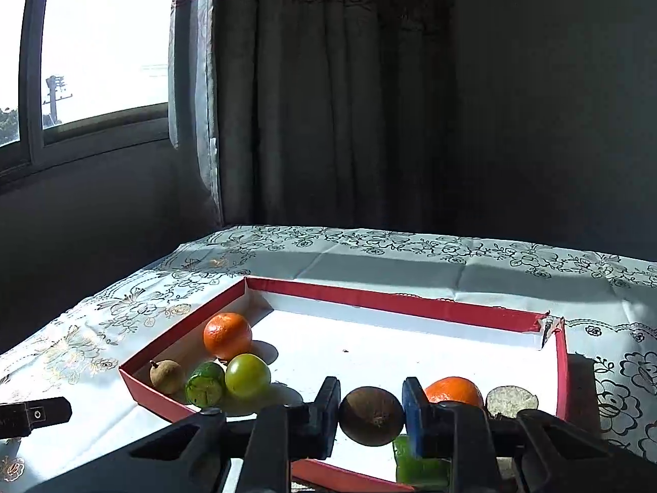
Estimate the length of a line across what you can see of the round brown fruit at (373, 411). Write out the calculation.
Real size ≈ 1.9 cm
Endpoints: (358, 443), (384, 390)
Apparent size = √((384 - 358)² + (443 - 390)²) = 59 px
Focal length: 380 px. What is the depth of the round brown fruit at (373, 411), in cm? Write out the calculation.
Distance from the camera = focal length · real size / apparent size = 380 · 1.9 / 59 = 12.2 cm
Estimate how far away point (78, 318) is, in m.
0.40
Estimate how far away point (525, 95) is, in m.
1.04
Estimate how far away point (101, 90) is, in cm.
63.1
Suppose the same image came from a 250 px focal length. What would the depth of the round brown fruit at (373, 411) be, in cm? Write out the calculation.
Distance from the camera = focal length · real size / apparent size = 250 · 1.9 / 59 = 8.1 cm
